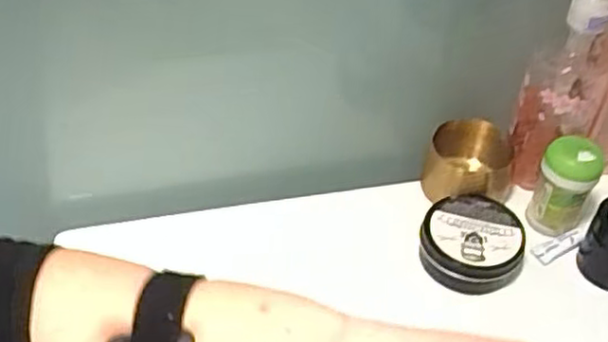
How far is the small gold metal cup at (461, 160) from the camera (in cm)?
62.5
